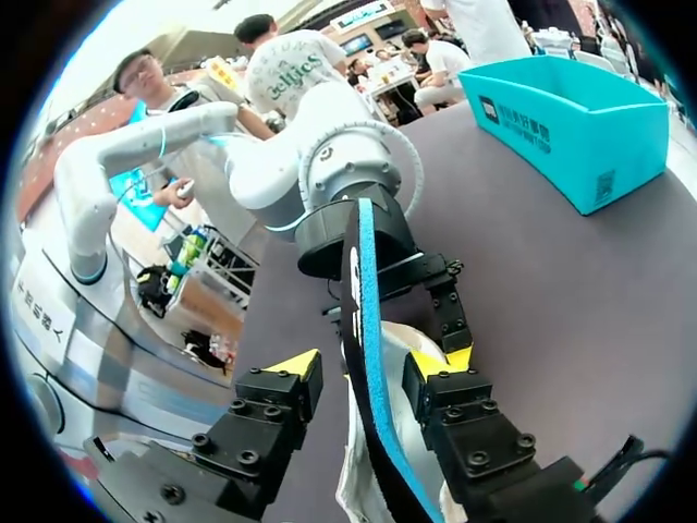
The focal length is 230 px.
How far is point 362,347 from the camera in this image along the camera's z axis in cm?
8.0

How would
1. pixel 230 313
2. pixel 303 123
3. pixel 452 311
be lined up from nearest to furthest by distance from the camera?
pixel 452 311 < pixel 303 123 < pixel 230 313

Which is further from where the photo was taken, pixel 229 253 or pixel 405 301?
pixel 229 253

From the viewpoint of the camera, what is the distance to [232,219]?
72.8 cm

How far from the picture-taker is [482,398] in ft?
0.224

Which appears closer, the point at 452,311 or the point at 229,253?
the point at 452,311

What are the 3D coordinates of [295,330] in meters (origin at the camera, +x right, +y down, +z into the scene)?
(-0.112, 0.102, 0.352)

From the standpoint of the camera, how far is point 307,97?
9.38 inches

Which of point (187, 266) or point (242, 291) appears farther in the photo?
point (242, 291)

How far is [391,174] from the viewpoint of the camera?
0.209 m

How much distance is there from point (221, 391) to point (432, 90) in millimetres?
2466

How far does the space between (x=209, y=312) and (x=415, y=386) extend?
2123 millimetres

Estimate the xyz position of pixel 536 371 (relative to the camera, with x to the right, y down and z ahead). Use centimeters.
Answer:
(15.6, 9.3, 14.9)

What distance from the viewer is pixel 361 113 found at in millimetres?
228

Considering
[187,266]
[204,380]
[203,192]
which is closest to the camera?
[204,380]

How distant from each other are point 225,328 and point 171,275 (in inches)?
28.59

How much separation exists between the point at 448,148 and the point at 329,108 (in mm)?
306

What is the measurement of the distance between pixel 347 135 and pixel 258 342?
14.94 inches

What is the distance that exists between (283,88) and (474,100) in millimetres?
917

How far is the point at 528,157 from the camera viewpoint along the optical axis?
0.883ft

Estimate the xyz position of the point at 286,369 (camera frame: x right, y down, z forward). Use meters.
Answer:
(-0.034, 0.044, 0.089)

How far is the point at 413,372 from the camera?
96 millimetres

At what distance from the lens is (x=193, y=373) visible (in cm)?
54.4
